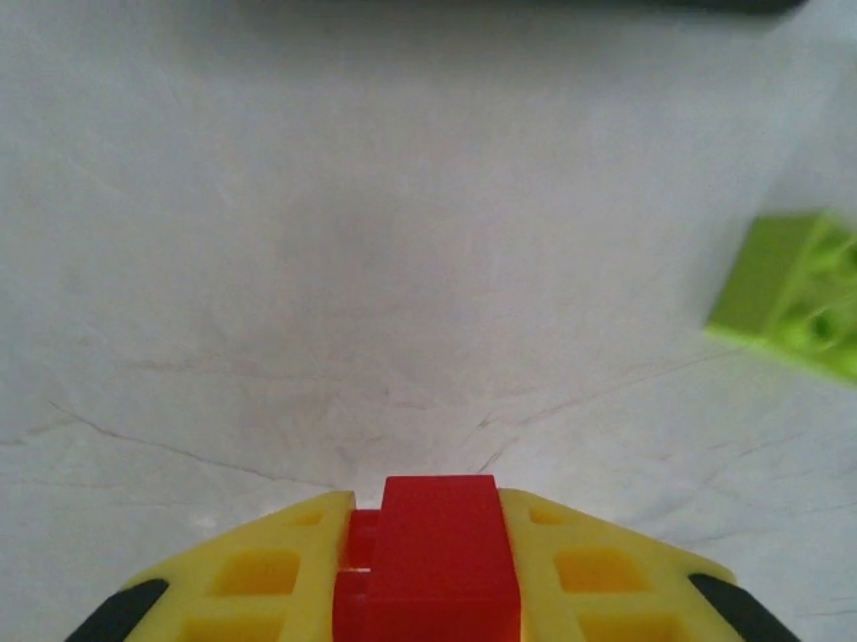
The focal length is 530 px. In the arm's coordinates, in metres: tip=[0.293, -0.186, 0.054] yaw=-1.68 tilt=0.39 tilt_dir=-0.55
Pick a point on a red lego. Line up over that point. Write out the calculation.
Red lego: pixel (441, 569)
Going straight down, the gripper lands at: (425, 521)
Offset right in the image ≈ -0.003 m
Offset up in the image ≈ 0.005 m (as if seen from straight overhead; perspective puts the point's pixel below the landing spot)
Image right, in the arm's axes = (cos(yaw), sin(yaw)) = (cos(-1.68), sin(-1.68)) = (-0.109, -0.994)
Image up, in the arm's axes = (-sin(yaw), cos(yaw)) = (0.994, -0.109)
Move = offset right · image right + offset up · image up = -0.003 · (-0.109, -0.994) + 0.005 · (0.994, -0.109) = (0.005, 0.002) m
Goal = tip + move = (0.293, -0.186) + (0.005, 0.002) = (0.298, -0.184) m
Length of the move = √(0.005² + 0.002²) = 0.005 m
Lined up already (within 0.02 m)? 0.005 < 0.02, so yes
